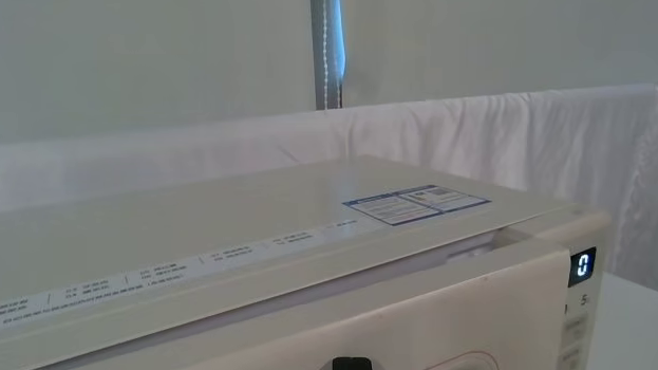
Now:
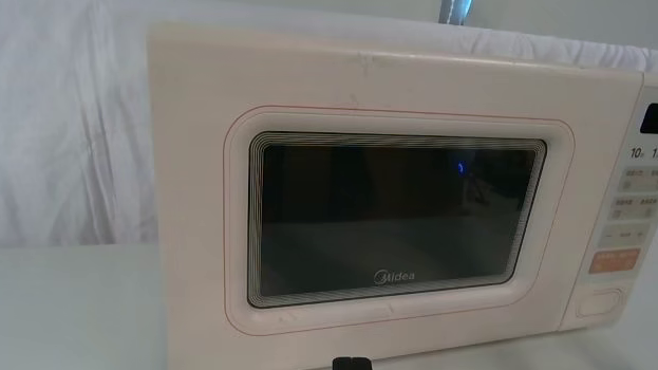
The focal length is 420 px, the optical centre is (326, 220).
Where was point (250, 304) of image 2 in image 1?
out of view
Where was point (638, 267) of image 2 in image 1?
out of view
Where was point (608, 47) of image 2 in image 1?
[490, 100]
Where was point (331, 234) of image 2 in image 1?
out of view
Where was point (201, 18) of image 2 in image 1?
out of view
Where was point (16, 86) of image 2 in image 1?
out of view
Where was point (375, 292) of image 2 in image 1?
out of view
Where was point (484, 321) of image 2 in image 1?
out of view
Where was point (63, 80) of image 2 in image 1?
out of view
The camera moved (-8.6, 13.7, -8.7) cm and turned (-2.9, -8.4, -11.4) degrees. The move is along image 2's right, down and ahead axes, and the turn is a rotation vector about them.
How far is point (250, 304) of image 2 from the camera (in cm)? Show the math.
Match in image 1: out of view, so can't triangulate
Estimated depth ~ 29.2 cm
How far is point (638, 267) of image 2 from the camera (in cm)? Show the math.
Match in image 1: out of view, so can't triangulate
Estimated depth ~ 39.9 cm
